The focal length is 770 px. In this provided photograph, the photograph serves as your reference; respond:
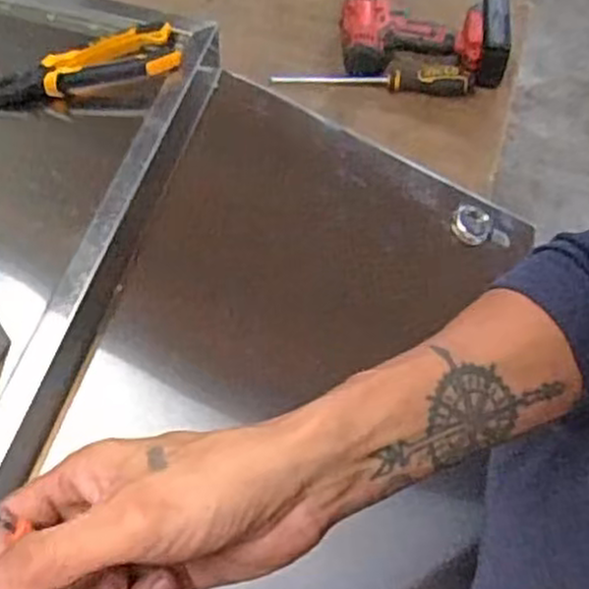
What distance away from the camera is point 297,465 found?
323mm

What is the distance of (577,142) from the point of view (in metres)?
1.865

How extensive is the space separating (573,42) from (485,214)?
1.530 metres

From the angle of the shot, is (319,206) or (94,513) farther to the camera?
(319,206)

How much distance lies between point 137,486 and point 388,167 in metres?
0.473

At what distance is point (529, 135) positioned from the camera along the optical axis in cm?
186.4

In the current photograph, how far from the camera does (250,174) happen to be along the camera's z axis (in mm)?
653

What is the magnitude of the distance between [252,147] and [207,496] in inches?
16.23

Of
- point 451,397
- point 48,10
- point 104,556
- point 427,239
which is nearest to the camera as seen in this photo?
point 104,556

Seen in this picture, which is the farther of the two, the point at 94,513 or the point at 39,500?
the point at 39,500

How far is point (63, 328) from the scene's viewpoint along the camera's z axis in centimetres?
50.9

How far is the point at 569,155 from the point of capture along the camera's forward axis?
1.832 m

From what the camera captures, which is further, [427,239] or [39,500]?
[427,239]

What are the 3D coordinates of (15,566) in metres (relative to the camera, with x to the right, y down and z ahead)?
(-0.103, 0.100, 0.288)

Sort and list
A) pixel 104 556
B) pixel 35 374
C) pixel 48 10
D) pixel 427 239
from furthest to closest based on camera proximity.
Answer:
1. pixel 427 239
2. pixel 48 10
3. pixel 35 374
4. pixel 104 556

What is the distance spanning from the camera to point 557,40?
2001 millimetres

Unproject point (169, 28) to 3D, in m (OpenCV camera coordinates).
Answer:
(-0.104, -0.221, 0.619)

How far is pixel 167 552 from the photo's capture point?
299mm

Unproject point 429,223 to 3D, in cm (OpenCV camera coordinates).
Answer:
(12.4, -6.6, 70.3)

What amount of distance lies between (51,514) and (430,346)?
19.1 cm

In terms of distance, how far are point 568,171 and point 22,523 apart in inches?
67.39

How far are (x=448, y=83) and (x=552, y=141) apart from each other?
103.4cm

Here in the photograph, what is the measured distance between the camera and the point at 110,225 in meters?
0.530
